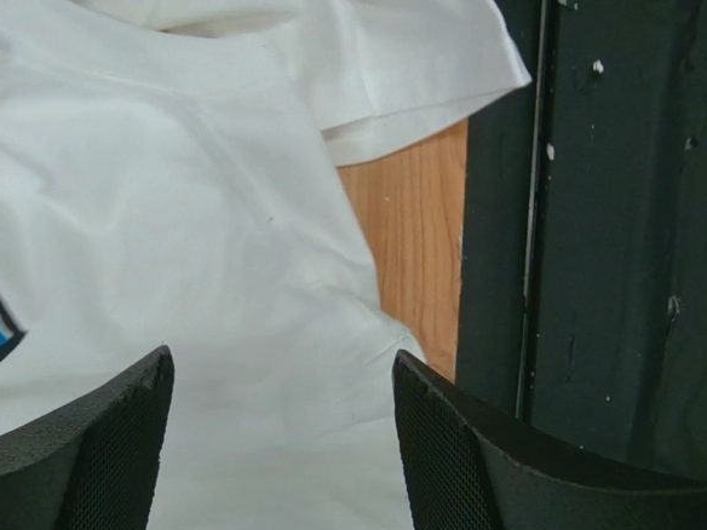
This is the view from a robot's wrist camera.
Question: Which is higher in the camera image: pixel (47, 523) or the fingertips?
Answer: The fingertips.

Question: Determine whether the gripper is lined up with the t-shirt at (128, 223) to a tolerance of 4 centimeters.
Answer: No.

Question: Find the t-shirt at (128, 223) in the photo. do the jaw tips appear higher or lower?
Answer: Lower.

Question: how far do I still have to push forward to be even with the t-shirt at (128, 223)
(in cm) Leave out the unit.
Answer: 8.9

